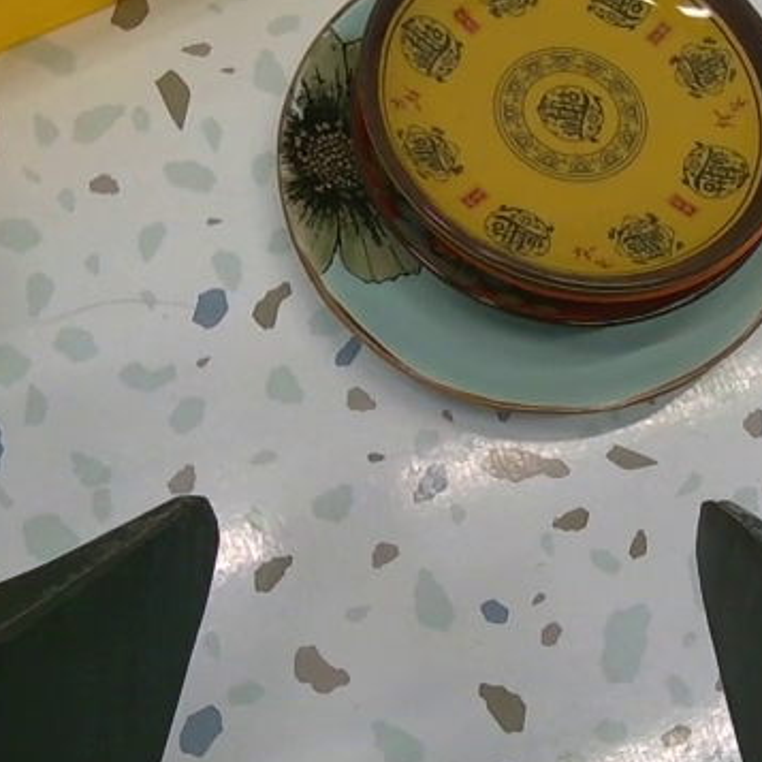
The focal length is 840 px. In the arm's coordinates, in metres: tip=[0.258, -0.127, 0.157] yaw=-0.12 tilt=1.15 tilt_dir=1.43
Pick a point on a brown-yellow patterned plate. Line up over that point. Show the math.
Brown-yellow patterned plate: at (579, 99)
Going straight down, the gripper lands at: (443, 581)
Offset right in the picture ≈ 0.044 m
Offset up in the picture ≈ 0.162 m
Picture right, in the arm's axes = (cos(yaw), sin(yaw)) = (cos(-0.12), sin(-0.12)) = (0.993, -0.120)
Picture up, in the arm's axes = (-sin(yaw), cos(yaw)) = (0.120, 0.993)
Move = offset right × picture right + offset up × picture up = 0.044 × (0.993, -0.120) + 0.162 × (0.120, 0.993) = (0.063, 0.156) m
Target = tip + move = (0.258, -0.127) + (0.063, 0.156) = (0.321, 0.029) m
Distance to move = √(0.063² + 0.156²) = 0.168 m
Lined up to begin with (within 0.02 m)? 0.168 ≥ 0.02, so no
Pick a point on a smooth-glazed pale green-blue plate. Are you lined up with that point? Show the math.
Smooth-glazed pale green-blue plate: at (466, 348)
Going straight down, the gripper lands at: (443, 581)
Offset right in the picture ≈ 0.006 m
Offset up in the picture ≈ 0.077 m
Picture right, in the arm's axes = (cos(yaw), sin(yaw)) = (cos(-0.12), sin(-0.12)) = (0.993, -0.120)
Picture up, in the arm's axes = (-sin(yaw), cos(yaw)) = (0.120, 0.993)
Move = offset right × picture right + offset up × picture up = 0.006 × (0.993, -0.120) + 0.077 × (0.120, 0.993) = (0.015, 0.076) m
Target = tip + move = (0.258, -0.127) + (0.015, 0.076) = (0.273, -0.051) m
Distance to move = √(0.015² + 0.076²) = 0.077 m
Lined up (within 0.02 m)? 0.077 ≥ 0.02, so no
